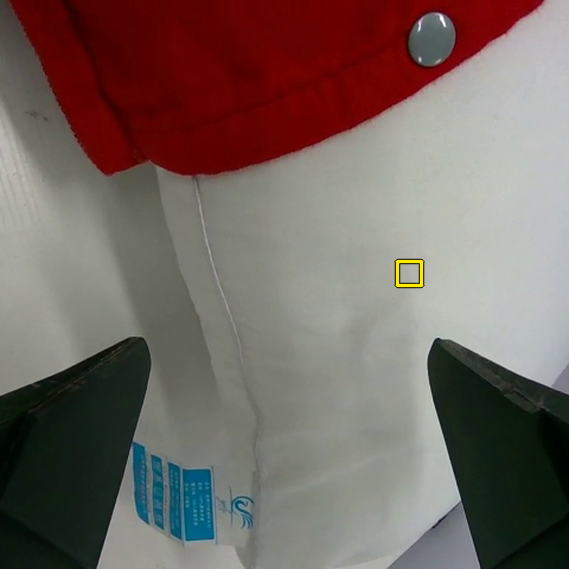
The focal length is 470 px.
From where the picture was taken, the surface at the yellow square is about 0.170 meters away.
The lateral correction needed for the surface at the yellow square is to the right.
